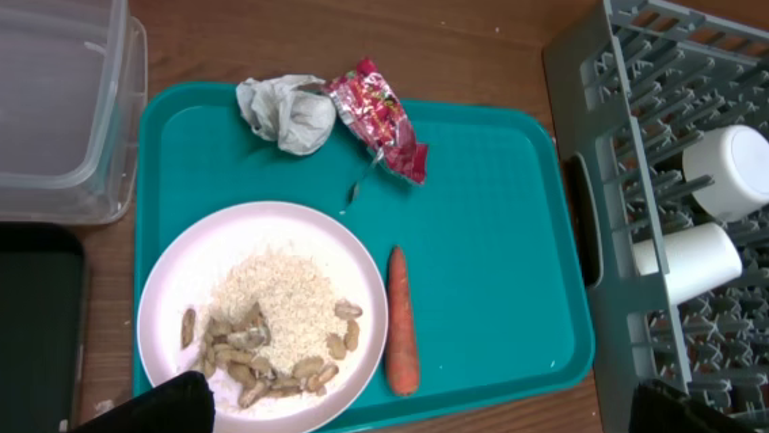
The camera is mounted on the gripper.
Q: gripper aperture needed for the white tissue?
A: 0.076 m
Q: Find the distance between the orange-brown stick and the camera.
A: 0.372 m
